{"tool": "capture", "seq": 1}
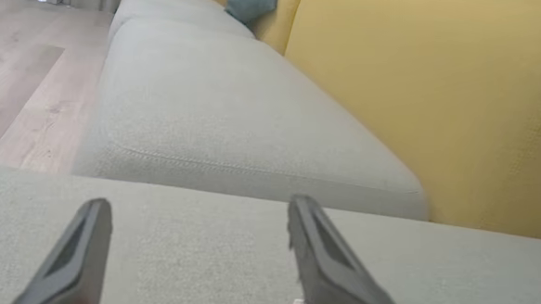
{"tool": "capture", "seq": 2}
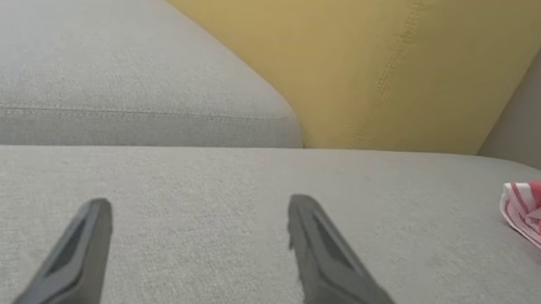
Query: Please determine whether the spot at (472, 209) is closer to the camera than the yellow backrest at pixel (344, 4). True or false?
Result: True
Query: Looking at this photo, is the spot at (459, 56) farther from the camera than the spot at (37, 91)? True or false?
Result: True
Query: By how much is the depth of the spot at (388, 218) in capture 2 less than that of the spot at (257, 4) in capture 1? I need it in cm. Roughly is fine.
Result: 150
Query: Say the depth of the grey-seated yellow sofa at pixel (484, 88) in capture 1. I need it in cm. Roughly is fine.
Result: 78
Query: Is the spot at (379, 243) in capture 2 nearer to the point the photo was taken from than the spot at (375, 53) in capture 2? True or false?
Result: True
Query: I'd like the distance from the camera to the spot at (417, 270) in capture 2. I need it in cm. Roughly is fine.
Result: 31
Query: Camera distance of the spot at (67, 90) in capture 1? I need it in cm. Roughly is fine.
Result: 167
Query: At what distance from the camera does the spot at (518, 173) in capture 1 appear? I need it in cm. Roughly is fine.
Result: 72
